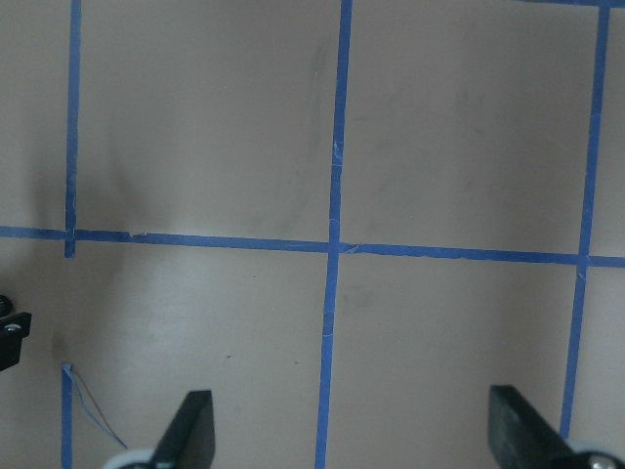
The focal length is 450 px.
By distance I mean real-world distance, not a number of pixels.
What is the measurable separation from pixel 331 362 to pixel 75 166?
0.300 meters

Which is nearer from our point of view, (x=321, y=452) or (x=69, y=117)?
(x=69, y=117)

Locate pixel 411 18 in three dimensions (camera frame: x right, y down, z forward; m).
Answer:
(0.088, -0.197, 0.412)

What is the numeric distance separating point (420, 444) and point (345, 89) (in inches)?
13.68

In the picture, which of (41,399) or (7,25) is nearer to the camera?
(7,25)

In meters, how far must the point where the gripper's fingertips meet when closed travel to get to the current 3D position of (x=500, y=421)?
0.050

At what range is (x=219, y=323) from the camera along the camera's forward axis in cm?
43.2

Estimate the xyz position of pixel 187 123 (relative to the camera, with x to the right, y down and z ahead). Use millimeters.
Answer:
(-117, -102, 416)

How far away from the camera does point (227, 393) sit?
43.7 cm

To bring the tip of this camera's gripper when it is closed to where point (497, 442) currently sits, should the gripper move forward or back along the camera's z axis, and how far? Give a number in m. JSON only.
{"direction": "back", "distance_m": 0.022}

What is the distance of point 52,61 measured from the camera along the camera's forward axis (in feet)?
1.344

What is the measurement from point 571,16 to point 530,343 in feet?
1.010

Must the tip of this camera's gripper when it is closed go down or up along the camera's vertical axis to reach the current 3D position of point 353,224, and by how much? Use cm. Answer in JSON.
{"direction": "up", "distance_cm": 6.7}

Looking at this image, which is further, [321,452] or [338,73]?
[321,452]

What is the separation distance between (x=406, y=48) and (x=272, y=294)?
0.259 meters

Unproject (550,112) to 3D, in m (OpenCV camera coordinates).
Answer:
(0.219, -0.113, 0.421)

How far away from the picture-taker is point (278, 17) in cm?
41.0

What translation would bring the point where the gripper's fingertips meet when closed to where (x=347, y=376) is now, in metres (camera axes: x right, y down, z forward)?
(0.020, 0.079, 0.277)

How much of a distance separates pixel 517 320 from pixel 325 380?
0.632 ft

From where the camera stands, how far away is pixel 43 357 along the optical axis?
1.414ft

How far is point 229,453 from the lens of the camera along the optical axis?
442 millimetres

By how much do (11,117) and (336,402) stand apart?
40.3cm

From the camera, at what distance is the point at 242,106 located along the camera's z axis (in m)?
0.416

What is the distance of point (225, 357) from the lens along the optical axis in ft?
1.424

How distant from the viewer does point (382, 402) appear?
44.0cm
